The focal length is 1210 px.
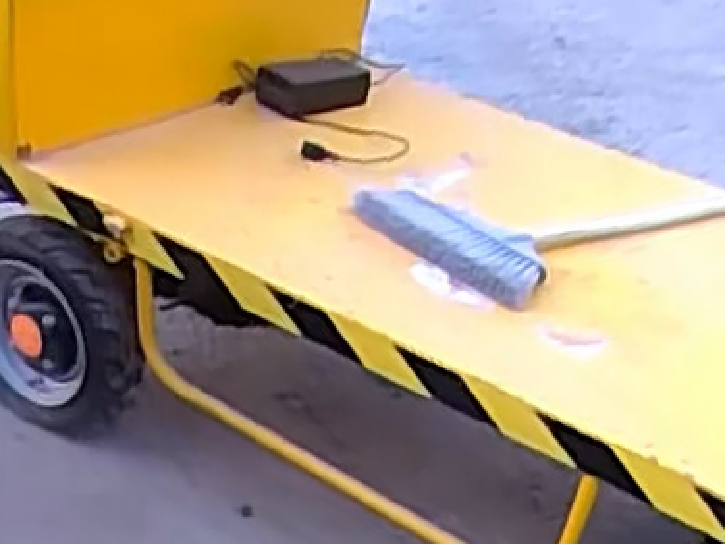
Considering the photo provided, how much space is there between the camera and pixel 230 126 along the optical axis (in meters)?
1.752

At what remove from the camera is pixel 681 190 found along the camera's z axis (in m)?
1.744

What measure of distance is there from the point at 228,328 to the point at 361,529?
0.428 metres

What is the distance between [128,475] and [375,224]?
47.4 centimetres

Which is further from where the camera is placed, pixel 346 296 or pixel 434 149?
pixel 434 149

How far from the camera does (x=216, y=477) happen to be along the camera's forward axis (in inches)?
63.05

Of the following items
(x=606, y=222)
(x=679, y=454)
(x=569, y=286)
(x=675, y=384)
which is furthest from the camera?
(x=606, y=222)

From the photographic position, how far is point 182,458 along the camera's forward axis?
161.4cm

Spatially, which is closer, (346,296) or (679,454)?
(679,454)

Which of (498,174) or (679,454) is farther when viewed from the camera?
(498,174)

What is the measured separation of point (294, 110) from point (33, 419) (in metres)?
0.577

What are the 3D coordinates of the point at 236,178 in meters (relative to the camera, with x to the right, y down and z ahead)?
(-0.162, -0.120, 1.574)

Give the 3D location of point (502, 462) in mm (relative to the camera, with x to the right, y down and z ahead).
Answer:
(198, 269, 1688)

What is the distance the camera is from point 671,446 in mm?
1181

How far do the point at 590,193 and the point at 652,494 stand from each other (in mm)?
641

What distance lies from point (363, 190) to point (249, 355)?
0.418m

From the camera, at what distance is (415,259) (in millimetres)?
1446

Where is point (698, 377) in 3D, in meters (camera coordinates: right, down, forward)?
(0.372, 0.116, 1.308)

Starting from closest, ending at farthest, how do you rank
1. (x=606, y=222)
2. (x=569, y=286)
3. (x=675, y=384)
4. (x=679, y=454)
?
1. (x=679, y=454)
2. (x=675, y=384)
3. (x=569, y=286)
4. (x=606, y=222)

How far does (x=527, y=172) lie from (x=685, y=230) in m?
0.250

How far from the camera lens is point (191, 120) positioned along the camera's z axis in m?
1.730

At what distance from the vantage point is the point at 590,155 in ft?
5.765

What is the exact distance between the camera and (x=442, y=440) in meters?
1.722
